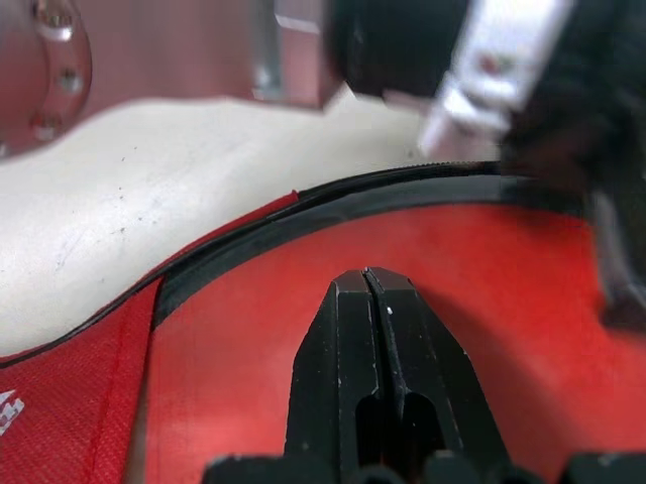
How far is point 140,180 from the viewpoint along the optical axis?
191mm

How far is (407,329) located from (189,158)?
158 millimetres

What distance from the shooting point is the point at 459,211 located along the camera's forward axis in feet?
0.399

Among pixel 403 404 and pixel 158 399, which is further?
pixel 158 399

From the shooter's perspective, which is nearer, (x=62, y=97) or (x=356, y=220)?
(x=62, y=97)

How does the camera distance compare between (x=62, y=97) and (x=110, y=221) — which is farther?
(x=110, y=221)

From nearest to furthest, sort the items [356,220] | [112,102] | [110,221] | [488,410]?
[488,410] → [112,102] → [356,220] → [110,221]

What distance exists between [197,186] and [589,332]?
0.155m

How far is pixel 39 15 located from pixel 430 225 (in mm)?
103

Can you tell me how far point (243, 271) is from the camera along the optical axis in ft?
0.403

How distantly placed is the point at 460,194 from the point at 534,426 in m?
0.069

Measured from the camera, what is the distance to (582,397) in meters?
0.085

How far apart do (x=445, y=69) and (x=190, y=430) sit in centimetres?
10.1

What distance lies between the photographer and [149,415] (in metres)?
0.104

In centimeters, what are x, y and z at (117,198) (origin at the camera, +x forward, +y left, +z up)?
(18.7, 9.5, 2.1)

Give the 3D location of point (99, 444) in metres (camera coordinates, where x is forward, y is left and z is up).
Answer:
(0.096, 0.053, -0.049)

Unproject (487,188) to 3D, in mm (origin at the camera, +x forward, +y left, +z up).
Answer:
(125, -53, 17)

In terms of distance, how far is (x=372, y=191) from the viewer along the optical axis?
5.28 inches

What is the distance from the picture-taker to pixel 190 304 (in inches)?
4.72

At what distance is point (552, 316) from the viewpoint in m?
0.096

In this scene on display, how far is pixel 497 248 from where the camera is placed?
0.359 ft

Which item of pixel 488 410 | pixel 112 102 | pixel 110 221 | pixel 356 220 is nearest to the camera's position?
pixel 488 410
